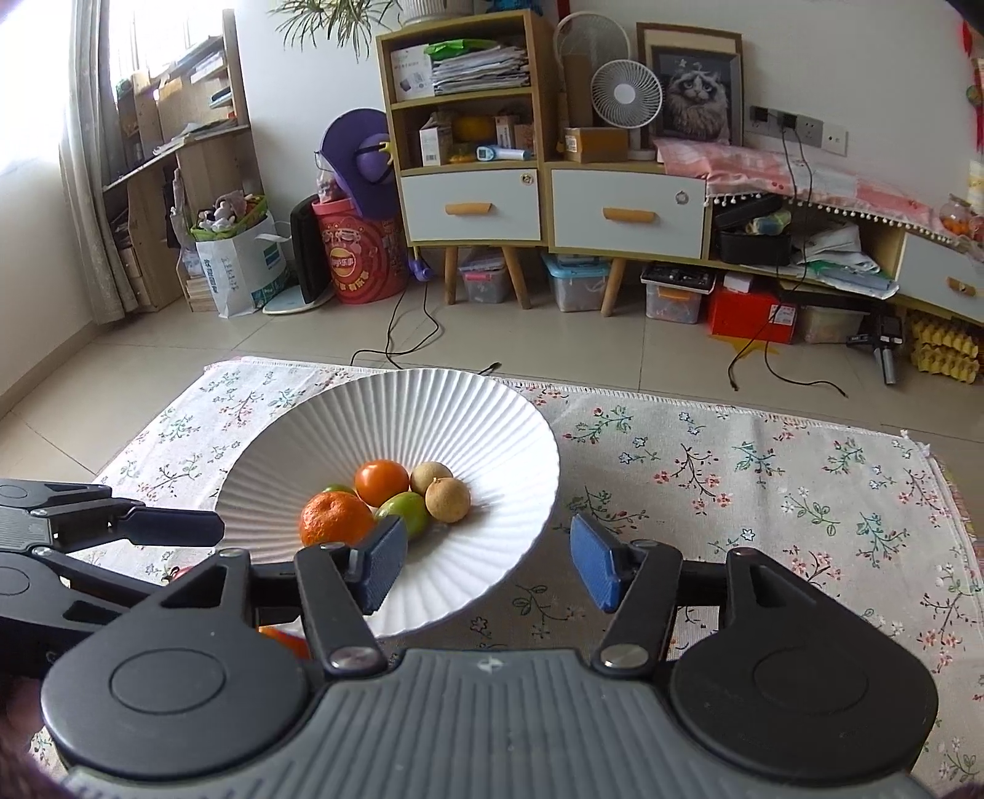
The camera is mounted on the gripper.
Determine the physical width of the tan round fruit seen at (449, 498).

about 0.025 metres

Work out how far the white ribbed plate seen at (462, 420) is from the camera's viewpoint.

about 0.305 metres

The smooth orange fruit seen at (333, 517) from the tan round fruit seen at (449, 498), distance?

about 0.062 metres

